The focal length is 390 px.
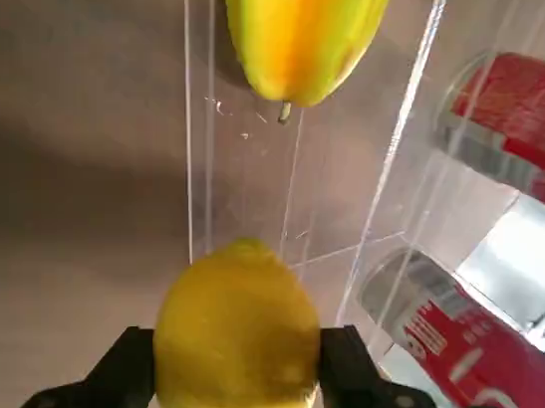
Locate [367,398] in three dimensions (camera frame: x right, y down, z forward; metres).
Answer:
(0.024, 0.050, 0.097)

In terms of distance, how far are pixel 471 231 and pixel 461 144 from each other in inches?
13.41

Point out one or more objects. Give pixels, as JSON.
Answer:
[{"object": "small yellow lemon-like fruit", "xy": [236, 354]}]

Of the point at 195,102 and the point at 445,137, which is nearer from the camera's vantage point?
the point at 445,137

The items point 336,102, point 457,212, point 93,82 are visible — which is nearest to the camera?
point 93,82

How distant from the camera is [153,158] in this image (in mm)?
208

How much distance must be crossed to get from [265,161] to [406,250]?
0.105 m

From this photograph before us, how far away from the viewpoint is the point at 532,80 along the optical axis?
15.6 cm

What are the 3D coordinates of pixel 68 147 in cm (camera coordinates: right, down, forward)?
(-9.8, -2.7, 18.3)

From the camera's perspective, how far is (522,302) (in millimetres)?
2678

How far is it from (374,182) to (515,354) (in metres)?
0.166

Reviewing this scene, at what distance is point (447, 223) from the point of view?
1.398 ft

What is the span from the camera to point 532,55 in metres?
0.335

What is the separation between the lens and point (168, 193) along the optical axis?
225mm

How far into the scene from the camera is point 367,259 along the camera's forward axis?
379mm

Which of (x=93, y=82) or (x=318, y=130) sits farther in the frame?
(x=318, y=130)

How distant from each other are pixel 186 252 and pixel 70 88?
4.91 inches

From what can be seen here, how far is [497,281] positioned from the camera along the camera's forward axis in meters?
2.745
